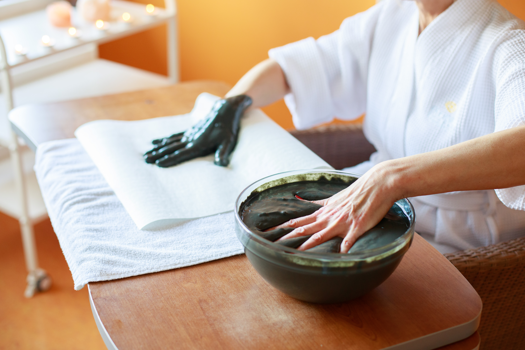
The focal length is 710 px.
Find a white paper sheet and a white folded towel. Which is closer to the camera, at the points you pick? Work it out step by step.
White paper sheet: at (190, 176), depth ≈ 117.9 cm
White folded towel: at (113, 226), depth ≈ 106.1 cm
Comparison: 106.1 < 117.9
Closer: white folded towel
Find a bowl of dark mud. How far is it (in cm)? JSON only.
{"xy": [323, 257], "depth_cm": 86.2}
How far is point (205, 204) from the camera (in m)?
1.11
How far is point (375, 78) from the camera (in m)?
1.44
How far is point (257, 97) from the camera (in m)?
1.41
